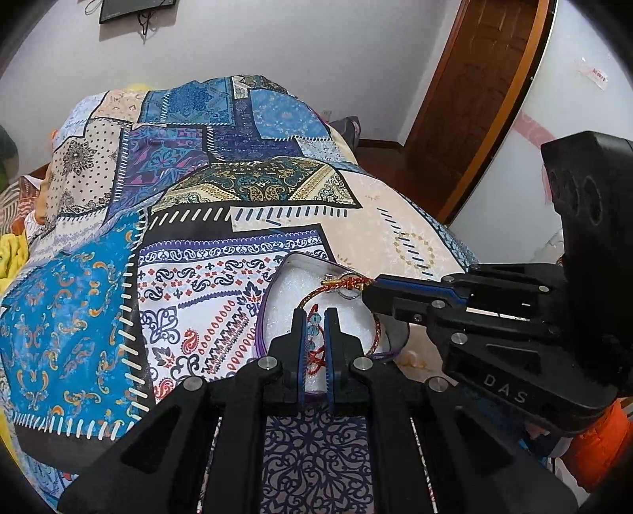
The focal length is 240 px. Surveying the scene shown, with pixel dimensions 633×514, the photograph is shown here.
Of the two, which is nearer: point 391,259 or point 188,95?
point 391,259

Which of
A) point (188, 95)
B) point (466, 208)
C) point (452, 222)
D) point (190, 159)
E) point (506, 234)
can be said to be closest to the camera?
point (190, 159)

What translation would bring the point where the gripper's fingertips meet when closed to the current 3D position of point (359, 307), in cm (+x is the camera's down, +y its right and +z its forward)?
(0.2, 3.0, 3.6)

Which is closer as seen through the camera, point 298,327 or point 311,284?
point 298,327

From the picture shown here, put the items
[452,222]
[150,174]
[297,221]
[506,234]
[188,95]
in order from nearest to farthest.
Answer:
[297,221] < [150,174] < [188,95] < [506,234] < [452,222]

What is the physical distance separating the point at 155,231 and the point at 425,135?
2105mm

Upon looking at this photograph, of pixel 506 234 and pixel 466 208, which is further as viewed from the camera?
pixel 466 208

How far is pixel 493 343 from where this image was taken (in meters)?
0.071

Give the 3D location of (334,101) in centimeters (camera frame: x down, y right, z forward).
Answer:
(-106.4, 11.6, 144.2)

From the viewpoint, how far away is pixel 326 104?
144.3 cm

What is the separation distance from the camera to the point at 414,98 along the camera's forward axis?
1669 millimetres

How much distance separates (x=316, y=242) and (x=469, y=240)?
113.9cm

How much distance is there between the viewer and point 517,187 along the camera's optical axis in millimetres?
752

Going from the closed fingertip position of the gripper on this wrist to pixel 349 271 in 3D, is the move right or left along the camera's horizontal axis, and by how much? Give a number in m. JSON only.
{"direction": "right", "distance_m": 0.023}

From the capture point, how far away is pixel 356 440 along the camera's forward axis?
0.381 ft

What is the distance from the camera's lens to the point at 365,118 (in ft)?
5.499

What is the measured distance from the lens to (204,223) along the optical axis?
19.0 centimetres

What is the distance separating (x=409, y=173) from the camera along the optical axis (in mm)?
1860

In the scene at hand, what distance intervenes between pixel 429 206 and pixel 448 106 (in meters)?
0.845

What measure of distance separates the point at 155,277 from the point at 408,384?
0.172 meters

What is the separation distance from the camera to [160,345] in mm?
131

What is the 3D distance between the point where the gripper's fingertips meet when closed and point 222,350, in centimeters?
6.6

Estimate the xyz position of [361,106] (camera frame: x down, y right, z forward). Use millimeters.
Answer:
(-1115, 332, 1567)

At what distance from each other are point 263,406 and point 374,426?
0.034 meters

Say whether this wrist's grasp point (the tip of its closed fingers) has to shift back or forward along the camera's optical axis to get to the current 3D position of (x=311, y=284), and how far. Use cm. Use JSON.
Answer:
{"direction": "forward", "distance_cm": 3.8}

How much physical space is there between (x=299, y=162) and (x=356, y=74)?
1.522 metres

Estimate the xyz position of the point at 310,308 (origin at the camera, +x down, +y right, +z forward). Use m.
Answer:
(0.035, -0.005, 0.158)
